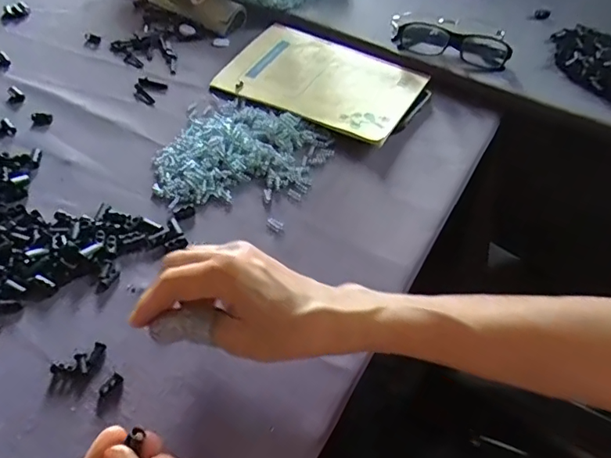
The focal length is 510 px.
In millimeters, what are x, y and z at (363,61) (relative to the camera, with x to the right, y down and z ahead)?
(68, -196, 593)

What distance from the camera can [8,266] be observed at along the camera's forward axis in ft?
1.28

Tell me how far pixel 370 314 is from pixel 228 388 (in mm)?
115

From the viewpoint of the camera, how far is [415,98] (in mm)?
560

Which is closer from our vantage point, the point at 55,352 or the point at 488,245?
the point at 55,352

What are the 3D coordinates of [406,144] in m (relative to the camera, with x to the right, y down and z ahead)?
(0.106, -0.089, 0.533)

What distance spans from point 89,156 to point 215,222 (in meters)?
0.15

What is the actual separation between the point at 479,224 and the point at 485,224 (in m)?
0.01

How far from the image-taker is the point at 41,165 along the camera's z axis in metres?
0.47

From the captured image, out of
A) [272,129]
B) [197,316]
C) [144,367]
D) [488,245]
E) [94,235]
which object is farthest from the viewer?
[488,245]

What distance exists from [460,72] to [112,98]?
0.39m

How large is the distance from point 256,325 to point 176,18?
1.696 feet

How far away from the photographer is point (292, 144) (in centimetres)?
50.4

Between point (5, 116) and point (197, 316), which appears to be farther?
point (5, 116)

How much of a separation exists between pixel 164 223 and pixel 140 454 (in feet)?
0.68

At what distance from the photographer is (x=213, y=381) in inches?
13.52

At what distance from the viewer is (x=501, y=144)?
61.9 centimetres

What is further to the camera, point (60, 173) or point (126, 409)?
point (60, 173)

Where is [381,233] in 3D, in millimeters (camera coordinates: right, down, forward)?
(66, 4, 444)

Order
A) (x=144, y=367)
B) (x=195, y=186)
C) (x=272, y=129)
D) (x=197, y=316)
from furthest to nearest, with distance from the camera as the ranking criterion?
1. (x=272, y=129)
2. (x=195, y=186)
3. (x=144, y=367)
4. (x=197, y=316)

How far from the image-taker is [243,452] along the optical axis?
319 mm

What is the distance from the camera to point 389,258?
42.7 centimetres

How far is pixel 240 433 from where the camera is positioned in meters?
0.33
